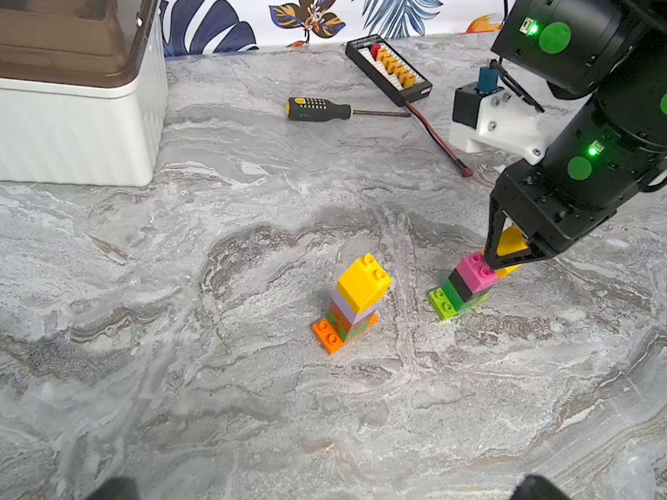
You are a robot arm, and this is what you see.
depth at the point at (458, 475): 35 cm.
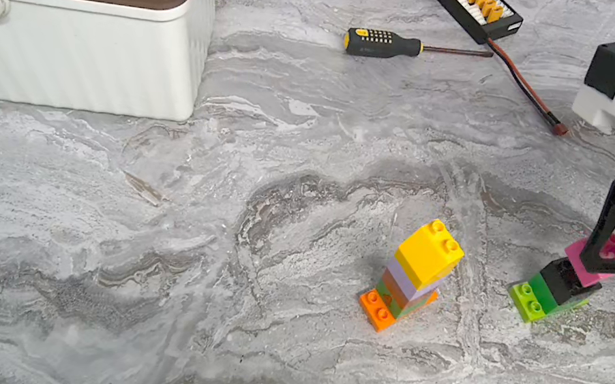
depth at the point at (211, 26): 54 cm.
